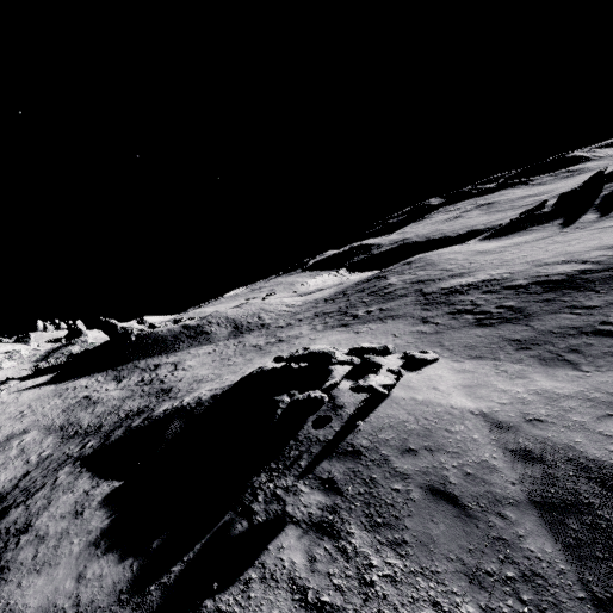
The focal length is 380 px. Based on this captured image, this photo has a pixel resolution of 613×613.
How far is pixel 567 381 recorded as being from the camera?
975cm

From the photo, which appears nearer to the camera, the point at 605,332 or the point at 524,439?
the point at 524,439

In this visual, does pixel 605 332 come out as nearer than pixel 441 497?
No

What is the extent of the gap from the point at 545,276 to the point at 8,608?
21453mm

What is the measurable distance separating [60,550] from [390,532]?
8.27 metres

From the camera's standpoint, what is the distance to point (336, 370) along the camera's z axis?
1390 centimetres

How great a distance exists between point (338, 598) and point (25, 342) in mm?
65662

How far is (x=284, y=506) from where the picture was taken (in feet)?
26.8

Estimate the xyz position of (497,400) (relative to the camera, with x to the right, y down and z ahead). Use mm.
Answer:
(4796, 2373, 9682)

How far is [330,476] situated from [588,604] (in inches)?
189

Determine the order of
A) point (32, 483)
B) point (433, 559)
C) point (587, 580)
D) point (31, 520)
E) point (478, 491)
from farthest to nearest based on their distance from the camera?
1. point (32, 483)
2. point (31, 520)
3. point (478, 491)
4. point (433, 559)
5. point (587, 580)

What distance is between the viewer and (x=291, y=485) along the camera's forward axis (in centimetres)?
876

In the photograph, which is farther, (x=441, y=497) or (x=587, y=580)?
(x=441, y=497)

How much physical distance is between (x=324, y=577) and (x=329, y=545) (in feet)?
2.14

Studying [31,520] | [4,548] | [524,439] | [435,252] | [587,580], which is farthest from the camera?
[435,252]

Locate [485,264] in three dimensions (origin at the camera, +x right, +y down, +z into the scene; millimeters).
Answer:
(11433, -2640, 24808)

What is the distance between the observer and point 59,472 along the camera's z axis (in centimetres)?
1484

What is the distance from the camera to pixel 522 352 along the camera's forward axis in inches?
469

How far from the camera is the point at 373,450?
919cm

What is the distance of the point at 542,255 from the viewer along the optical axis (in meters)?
22.1

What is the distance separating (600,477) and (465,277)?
689 inches

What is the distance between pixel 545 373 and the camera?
34.1ft

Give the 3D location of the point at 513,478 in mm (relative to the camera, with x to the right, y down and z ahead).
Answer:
(4029, 3378, 7494)
